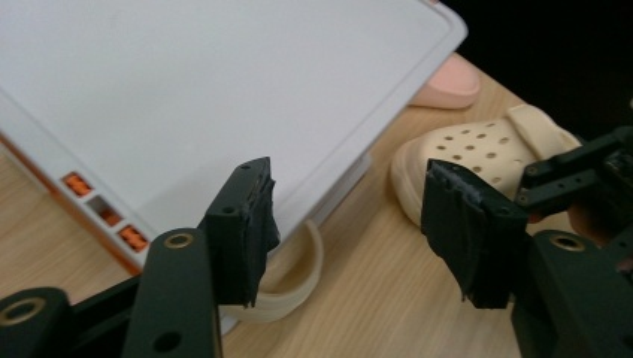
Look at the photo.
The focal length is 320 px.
Length of the straight line joining the surface at 267,187 and the box lid @ 185,82? Measure in centimeters.
7.7 centimeters
Length of the straight line joining the surface at 15,76 and the surface at 317,20? Measure in centimeters.
14.0 centimeters
Length of the straight line joining the surface at 142,58 and the surface at 135,67? Measure in centimeters.
0.6 centimeters
Length of the straight line joining the surface at 588,194 and the surface at 535,246? Measure in centimeters.
18.8 centimeters
Can you tell me whether the box lid @ 185,82 or the surface at 588,194 is closer to the camera?
the box lid @ 185,82
Could you estimate how far the surface at 142,58 is from the camera? Measure in centimeters.
13.9 centimeters
